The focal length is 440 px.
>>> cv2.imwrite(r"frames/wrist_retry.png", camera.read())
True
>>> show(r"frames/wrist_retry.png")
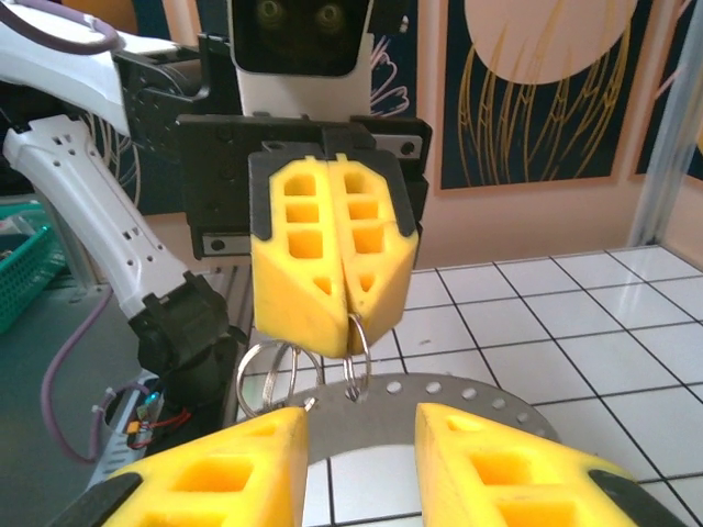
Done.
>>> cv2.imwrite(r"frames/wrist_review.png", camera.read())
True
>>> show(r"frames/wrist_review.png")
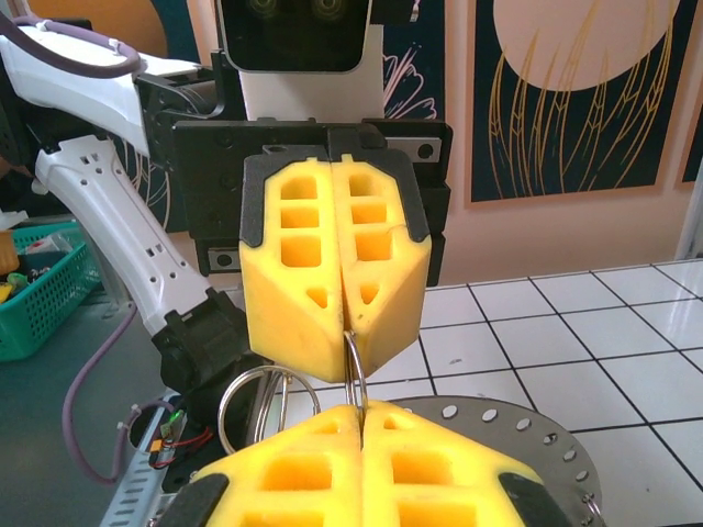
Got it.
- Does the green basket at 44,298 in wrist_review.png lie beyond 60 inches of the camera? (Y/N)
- N
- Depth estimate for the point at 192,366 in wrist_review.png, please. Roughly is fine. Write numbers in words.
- sixteen inches
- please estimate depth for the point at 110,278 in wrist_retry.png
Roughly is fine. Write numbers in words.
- sixteen inches
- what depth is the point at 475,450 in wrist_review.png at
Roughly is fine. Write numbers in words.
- three inches
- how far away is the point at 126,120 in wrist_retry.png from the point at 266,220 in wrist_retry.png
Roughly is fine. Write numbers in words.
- eight inches
